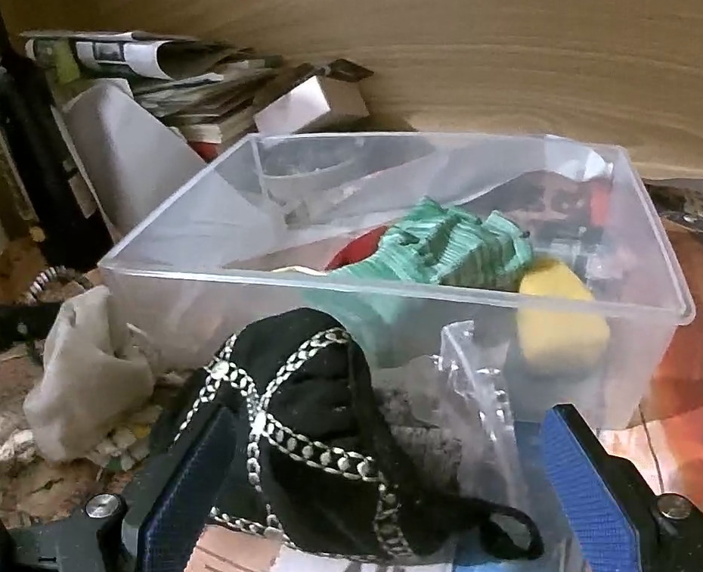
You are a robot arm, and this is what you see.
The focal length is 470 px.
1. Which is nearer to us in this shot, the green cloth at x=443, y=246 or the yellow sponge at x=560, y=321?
The yellow sponge
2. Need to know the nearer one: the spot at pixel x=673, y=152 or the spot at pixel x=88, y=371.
The spot at pixel x=88, y=371
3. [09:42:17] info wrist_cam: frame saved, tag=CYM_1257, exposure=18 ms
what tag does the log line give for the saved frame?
CYM_1257
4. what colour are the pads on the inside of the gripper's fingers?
blue
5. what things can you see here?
there's a clear plastic bin with a green striped cloth item and a yellow block in it, a black cloth item with a silver chain pattern, a beige cloth bundle, a clear plastic bag, a dark bottle and a stack of papers.
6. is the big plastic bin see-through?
yes, you can see the things inside it through its sides.
